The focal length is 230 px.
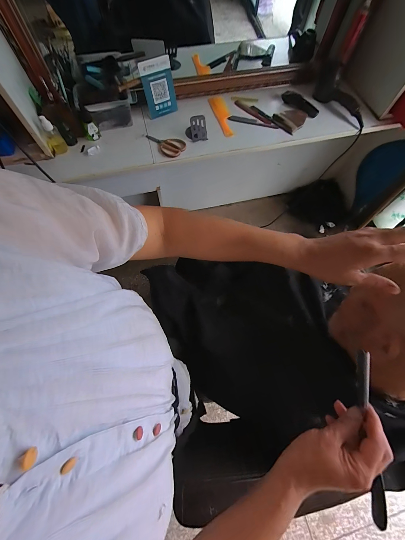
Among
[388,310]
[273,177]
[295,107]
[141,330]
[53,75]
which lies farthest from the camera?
[273,177]

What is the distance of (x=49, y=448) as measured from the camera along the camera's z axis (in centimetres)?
14.6

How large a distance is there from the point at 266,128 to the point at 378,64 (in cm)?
43.1

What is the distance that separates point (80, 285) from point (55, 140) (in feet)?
2.659

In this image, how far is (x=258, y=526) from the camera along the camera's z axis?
0.792 ft

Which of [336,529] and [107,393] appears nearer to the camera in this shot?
[107,393]

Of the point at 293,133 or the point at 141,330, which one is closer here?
the point at 141,330

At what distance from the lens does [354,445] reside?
25.6cm

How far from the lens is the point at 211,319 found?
0.679 metres

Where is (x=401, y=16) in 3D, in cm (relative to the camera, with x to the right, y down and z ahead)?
(65.5, -83.5, 74.2)

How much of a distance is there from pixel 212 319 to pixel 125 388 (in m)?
0.488

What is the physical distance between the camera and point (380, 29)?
794 mm

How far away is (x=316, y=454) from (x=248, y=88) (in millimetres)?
1222

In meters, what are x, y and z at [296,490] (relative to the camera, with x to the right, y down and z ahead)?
(0.105, 0.245, 0.250)

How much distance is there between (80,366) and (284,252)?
25.9 centimetres

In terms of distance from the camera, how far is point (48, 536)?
0.136 meters

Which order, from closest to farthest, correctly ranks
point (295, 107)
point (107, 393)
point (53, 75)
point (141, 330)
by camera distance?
1. point (107, 393)
2. point (141, 330)
3. point (53, 75)
4. point (295, 107)

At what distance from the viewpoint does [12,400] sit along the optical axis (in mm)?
138

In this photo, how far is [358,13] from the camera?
82.4 centimetres

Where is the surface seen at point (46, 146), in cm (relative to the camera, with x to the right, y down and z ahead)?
(-52.8, -41.9, 76.1)

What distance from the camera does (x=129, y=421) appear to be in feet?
0.663

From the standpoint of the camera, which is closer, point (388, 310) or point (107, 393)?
point (107, 393)

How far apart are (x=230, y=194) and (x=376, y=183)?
0.885 metres
